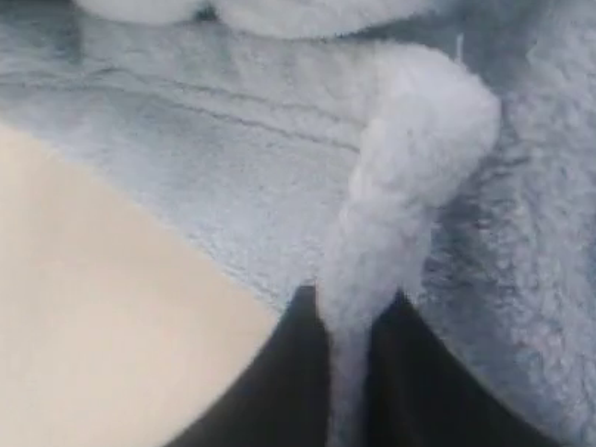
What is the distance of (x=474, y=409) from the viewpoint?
0.078 meters

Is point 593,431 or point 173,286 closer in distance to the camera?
point 593,431

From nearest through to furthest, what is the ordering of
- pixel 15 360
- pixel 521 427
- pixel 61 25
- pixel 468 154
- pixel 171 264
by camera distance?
1. pixel 521 427
2. pixel 468 154
3. pixel 61 25
4. pixel 171 264
5. pixel 15 360

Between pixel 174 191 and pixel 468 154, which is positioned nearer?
pixel 468 154

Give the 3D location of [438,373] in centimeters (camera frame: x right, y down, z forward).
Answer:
(1.7, 1.8, 8.6)

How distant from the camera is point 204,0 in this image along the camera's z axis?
153 mm

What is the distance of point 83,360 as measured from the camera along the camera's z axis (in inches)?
12.10

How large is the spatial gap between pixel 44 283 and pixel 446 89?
0.719 ft

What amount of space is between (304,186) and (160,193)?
42 millimetres

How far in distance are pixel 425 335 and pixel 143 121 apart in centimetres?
11.4

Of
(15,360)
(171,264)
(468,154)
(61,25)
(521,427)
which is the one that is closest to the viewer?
(521,427)

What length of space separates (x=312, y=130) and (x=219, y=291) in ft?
0.279

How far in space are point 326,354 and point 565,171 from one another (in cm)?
6.8

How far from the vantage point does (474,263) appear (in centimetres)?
15.2

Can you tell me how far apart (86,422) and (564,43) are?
26.8 centimetres

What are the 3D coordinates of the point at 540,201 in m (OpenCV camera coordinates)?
(0.047, -0.004, 0.140)

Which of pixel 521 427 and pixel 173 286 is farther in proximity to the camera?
pixel 173 286

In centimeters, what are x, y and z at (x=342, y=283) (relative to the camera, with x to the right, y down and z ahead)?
(0.7, 1.0, 11.7)

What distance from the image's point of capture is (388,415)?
0.080 m

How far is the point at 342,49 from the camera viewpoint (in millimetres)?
149

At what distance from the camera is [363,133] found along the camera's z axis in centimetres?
14.3

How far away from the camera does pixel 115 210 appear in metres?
0.253

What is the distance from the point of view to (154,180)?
0.622 feet
